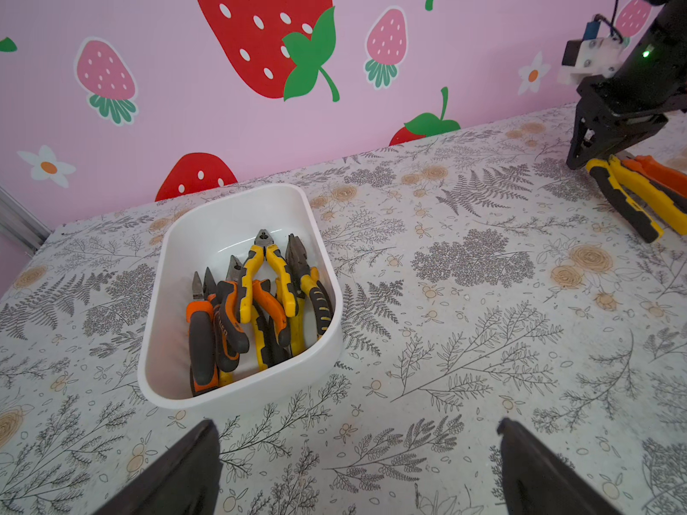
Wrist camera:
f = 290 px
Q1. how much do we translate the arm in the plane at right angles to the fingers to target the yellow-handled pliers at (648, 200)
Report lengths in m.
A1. Correction is 0.326 m right and 0.002 m up.

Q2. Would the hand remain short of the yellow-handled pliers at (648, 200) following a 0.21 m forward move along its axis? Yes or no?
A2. Yes

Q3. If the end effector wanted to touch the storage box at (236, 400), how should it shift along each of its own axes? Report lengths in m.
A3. Using the gripper's own axes, the move from the fingertips to the storage box at (236, 400) is 0.096 m left, 0.088 m down and 0.085 m forward.

